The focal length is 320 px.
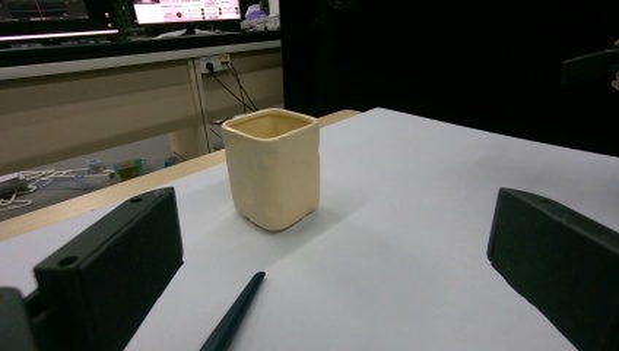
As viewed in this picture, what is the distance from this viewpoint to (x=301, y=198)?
332 mm

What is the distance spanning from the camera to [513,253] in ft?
0.227

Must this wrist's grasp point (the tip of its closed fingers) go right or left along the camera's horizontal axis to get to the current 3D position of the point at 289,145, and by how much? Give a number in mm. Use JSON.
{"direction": "left", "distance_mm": 27}

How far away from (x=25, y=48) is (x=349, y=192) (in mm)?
925

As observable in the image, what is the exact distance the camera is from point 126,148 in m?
2.019

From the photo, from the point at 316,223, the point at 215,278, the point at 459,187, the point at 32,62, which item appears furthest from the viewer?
the point at 32,62

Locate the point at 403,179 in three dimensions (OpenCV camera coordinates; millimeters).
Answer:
(132, 6, 435)

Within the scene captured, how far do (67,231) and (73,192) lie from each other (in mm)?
1648

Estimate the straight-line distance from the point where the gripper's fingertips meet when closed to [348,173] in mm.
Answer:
344

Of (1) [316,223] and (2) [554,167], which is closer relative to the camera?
(1) [316,223]

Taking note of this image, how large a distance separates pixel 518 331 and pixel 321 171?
0.958ft

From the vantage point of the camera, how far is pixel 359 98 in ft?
4.541

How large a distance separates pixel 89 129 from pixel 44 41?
1.609ft

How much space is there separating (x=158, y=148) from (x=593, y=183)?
218.1cm

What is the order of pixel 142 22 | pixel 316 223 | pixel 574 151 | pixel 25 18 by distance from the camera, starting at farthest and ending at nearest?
pixel 142 22, pixel 25 18, pixel 574 151, pixel 316 223

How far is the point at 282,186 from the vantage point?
30.3 centimetres

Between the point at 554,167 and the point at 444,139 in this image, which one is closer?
the point at 554,167

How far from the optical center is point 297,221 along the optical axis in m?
0.342

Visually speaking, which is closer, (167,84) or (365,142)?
(365,142)

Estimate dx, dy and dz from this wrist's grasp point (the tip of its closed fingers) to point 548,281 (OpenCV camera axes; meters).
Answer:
(0.036, 0.014, -0.051)

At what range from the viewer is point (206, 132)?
5.605 ft

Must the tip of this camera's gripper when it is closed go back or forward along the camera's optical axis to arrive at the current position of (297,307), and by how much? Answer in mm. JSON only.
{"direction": "forward", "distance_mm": 134}

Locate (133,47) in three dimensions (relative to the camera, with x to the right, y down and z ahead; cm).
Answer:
(-54.1, -39.5, 97.4)

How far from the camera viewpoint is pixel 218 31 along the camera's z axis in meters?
1.855

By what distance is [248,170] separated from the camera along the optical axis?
306 mm

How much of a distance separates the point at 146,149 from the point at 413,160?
1.995 m

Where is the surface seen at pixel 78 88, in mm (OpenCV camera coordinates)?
(-940, -353, 1281)
